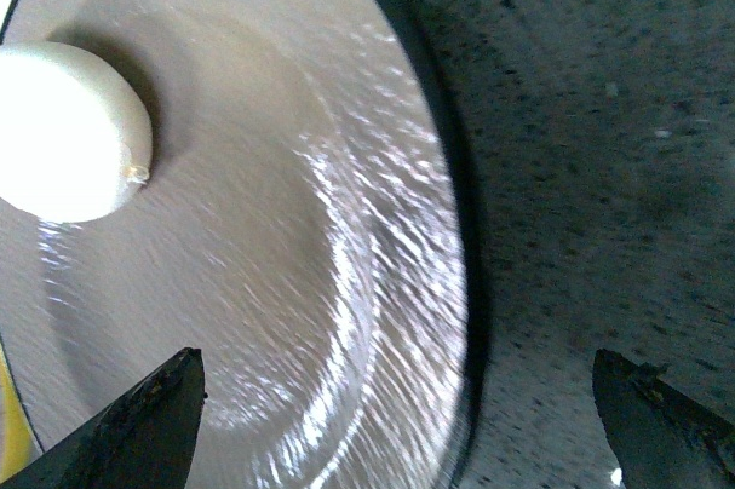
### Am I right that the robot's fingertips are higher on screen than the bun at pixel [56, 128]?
No.

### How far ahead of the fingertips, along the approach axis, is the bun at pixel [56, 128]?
2.9 inches.

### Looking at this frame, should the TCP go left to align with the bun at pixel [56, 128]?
Yes.

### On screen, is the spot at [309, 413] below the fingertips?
Yes.

